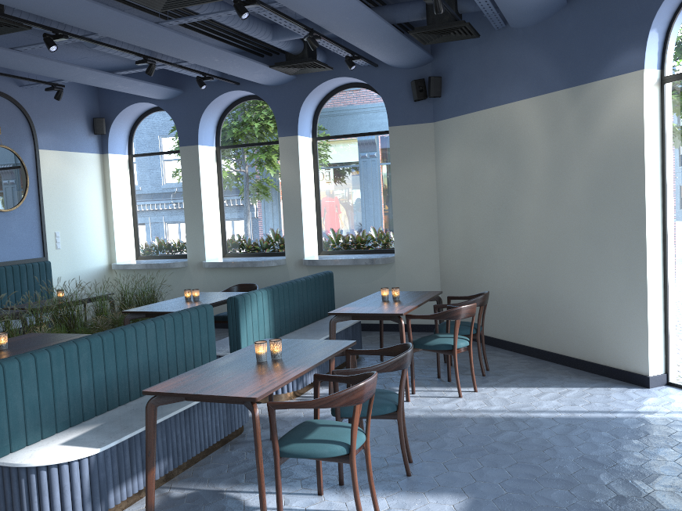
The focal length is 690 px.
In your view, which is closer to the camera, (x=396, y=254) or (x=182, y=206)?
(x=396, y=254)

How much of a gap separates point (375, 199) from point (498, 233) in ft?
7.83

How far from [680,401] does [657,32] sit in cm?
299

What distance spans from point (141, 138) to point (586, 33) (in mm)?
7142

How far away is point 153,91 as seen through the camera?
958cm

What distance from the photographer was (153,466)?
373 cm

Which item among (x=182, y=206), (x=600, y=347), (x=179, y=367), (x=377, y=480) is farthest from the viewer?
(x=182, y=206)

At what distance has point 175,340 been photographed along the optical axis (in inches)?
202

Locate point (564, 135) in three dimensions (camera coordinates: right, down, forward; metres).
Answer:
(2.13, -1.15, 6.65)

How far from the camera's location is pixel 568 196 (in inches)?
262

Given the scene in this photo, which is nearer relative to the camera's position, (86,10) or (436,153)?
(86,10)

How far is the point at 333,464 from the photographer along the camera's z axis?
454 centimetres

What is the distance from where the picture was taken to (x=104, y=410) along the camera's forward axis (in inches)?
173

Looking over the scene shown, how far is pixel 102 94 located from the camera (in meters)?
10.6

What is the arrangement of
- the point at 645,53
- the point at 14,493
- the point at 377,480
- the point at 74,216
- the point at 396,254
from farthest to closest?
the point at 74,216, the point at 396,254, the point at 645,53, the point at 377,480, the point at 14,493

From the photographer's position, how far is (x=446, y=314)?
5860mm

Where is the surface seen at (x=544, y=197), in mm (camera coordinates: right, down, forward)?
(2041, -581, 6969)

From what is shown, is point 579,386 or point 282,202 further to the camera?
point 282,202

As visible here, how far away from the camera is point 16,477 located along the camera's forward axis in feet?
11.9

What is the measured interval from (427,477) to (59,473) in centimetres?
211

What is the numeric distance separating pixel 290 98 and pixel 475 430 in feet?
19.1

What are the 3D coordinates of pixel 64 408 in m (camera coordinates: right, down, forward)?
(-1.63, 0.90, 4.08)

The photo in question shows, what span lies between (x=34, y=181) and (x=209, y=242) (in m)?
2.51
